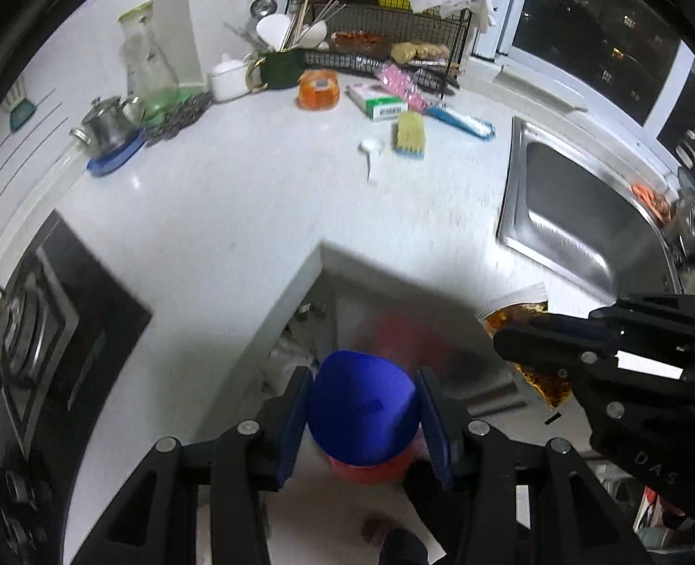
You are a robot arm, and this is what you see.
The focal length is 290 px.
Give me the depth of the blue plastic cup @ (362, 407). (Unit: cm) 9.4 cm
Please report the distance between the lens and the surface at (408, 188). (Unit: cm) 28.7 cm
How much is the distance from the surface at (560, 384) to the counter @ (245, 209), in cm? 29.3 cm
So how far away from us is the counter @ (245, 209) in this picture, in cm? 26.7 cm
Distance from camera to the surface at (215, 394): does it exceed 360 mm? Nope
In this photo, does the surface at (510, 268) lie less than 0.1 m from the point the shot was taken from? Nope
